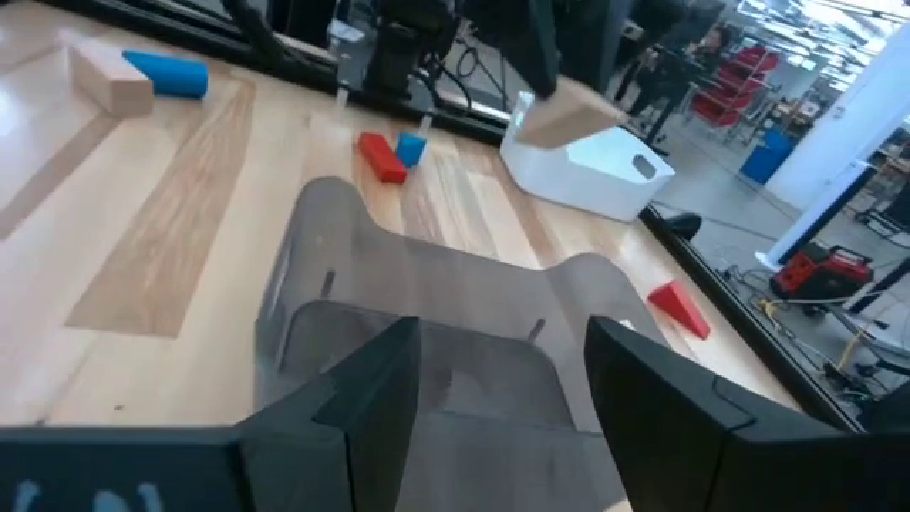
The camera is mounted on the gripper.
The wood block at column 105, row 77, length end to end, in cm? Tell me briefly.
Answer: Best guess, 7.7 cm.
